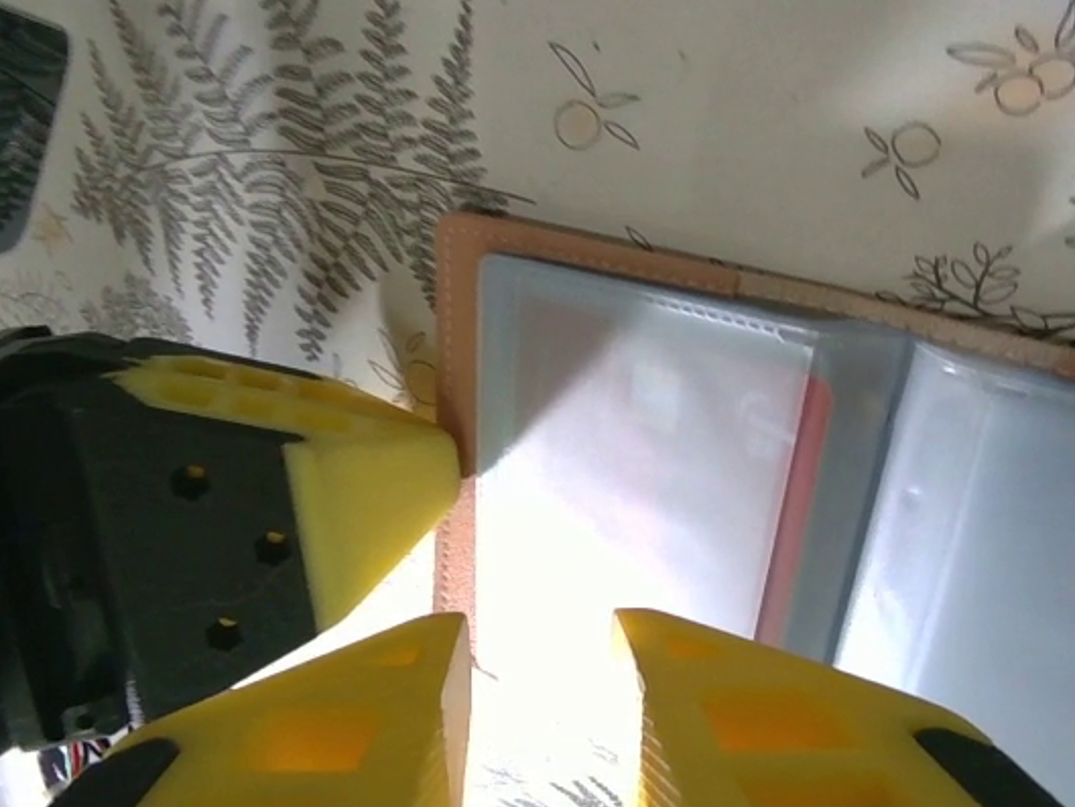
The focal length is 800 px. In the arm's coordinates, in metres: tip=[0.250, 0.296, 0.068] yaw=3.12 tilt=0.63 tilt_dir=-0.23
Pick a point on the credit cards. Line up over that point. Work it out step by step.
Credit cards: at (797, 480)
Spot straight below the gripper: (708, 486)
Gap right in the image ~ 0.015 m
Gap up in the image ~ 0.006 m
Image right, in the arm's axes = (cos(yaw), sin(yaw)) = (cos(3.12), sin(3.12)) = (-1.000, 0.022)
Image up, in the arm's axes = (-sin(yaw), cos(yaw)) = (-0.022, -1.000)
Move = gap right * image right + gap up * image up = 0.015 * (-1.000, 0.022) + 0.006 * (-0.022, -1.000) = (-0.015, -0.006) m
New position = tip + move = (0.250, 0.296) + (-0.015, -0.006) = (0.235, 0.290) m
Distance to move = sqrt((-0.015)**2 + (-0.006)**2) = 0.016 m
Lined up before the move (within 0.02 m)? 0.016 < 0.02, so yes
